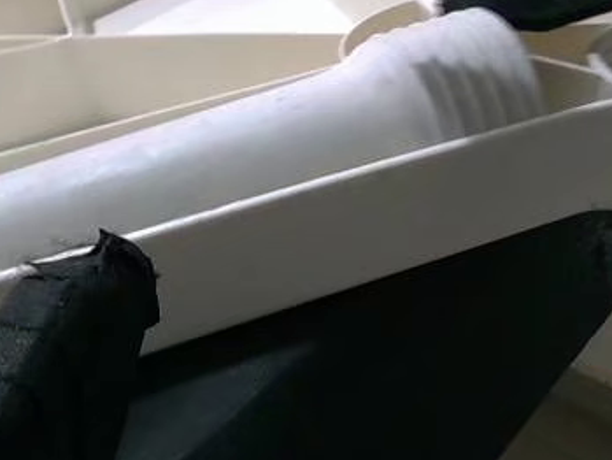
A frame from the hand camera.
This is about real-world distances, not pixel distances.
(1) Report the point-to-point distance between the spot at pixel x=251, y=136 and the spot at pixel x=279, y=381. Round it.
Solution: 6 cm
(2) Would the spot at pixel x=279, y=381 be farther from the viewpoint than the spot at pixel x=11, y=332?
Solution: yes
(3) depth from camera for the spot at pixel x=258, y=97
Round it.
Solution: 17 cm
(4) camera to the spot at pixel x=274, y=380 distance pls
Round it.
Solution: 17 cm
